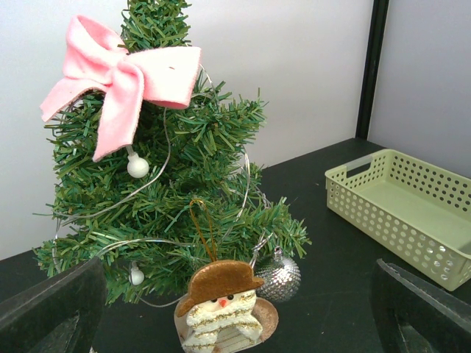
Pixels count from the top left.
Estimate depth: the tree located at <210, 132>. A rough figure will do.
20 cm.

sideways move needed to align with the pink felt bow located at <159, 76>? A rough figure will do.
Left 5 cm.

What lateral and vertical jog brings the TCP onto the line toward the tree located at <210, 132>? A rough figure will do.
Left 2 cm and up 1 cm.

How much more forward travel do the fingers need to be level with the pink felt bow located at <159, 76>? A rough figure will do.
11 cm.

